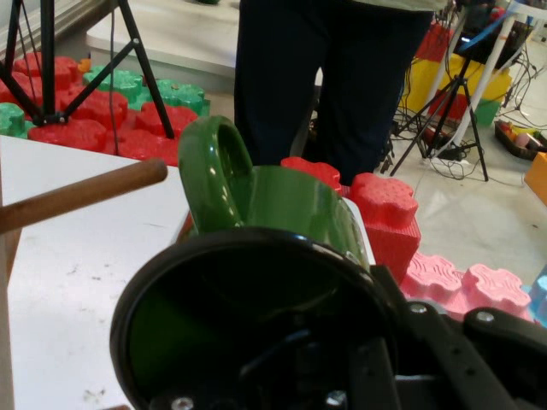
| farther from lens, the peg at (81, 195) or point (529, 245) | Point (529, 245) |
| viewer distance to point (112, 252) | 24.2 inches |
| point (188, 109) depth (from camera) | 45.6 inches |
